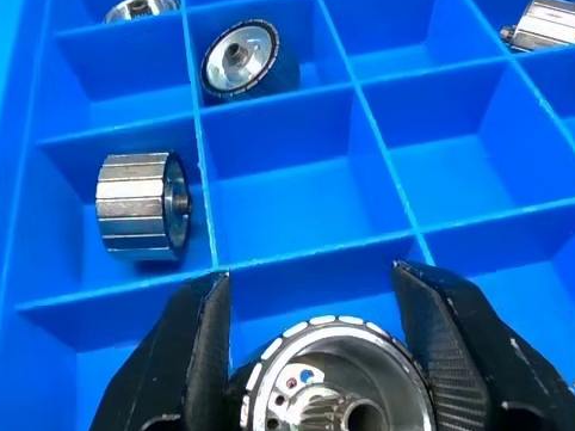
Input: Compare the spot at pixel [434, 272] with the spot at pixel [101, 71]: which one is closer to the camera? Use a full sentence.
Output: In the comparison between the spot at pixel [434, 272] and the spot at pixel [101, 71], the closer to the camera is the spot at pixel [434, 272].
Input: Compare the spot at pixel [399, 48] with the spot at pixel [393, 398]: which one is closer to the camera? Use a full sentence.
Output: In the comparison between the spot at pixel [399, 48] and the spot at pixel [393, 398], the closer to the camera is the spot at pixel [393, 398].
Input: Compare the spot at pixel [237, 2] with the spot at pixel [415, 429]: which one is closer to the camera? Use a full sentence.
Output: In the comparison between the spot at pixel [237, 2] and the spot at pixel [415, 429], the closer to the camera is the spot at pixel [415, 429].
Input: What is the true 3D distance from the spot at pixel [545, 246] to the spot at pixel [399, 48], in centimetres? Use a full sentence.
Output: The spot at pixel [545, 246] and the spot at pixel [399, 48] are 11.1 centimeters apart.
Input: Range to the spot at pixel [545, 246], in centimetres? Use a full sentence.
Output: The picture puts the spot at pixel [545, 246] at a depth of 13.9 centimeters.
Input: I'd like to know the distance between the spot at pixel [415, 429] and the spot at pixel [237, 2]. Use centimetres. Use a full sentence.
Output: The distance from the spot at pixel [415, 429] to the spot at pixel [237, 2] is 15.7 centimeters.
